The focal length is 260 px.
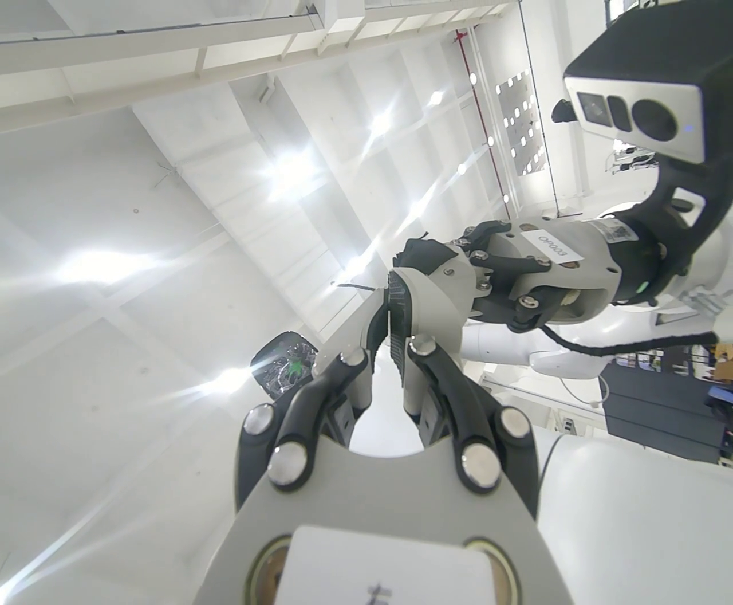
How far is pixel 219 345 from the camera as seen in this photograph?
273.6 cm

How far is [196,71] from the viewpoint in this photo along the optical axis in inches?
83.69

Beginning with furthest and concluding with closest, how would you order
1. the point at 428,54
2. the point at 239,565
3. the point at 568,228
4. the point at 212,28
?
the point at 428,54
the point at 212,28
the point at 568,228
the point at 239,565

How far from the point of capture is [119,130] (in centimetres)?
226.1

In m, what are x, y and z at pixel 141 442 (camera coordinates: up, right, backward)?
(-1.496, -2.314, -2.391)

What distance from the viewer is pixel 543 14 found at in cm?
432.5

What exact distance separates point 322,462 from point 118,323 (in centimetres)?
322.1

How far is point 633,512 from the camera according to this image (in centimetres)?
22.9

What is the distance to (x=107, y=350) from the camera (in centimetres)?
224.8

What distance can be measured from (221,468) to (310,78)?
4.729 m

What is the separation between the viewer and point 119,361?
2.278 metres

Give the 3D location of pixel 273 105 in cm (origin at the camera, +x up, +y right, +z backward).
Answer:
(212.4, -138.1, -305.5)

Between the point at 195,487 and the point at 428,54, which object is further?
the point at 428,54

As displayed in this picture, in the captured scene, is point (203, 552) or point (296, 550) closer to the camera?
point (296, 550)

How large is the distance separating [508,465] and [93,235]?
10.468ft

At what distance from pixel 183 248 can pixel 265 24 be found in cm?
209.7

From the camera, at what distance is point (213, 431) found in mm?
2826

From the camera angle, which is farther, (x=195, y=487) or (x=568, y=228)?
(x=195, y=487)

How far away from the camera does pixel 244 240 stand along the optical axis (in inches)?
105.90

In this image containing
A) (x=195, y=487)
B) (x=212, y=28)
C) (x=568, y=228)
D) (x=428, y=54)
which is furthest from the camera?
(x=428, y=54)

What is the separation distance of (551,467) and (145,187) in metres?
3.394

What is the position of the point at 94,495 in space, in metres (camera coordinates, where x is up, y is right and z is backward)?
(-1.855, -2.561, -2.195)

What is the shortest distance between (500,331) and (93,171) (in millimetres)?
3355
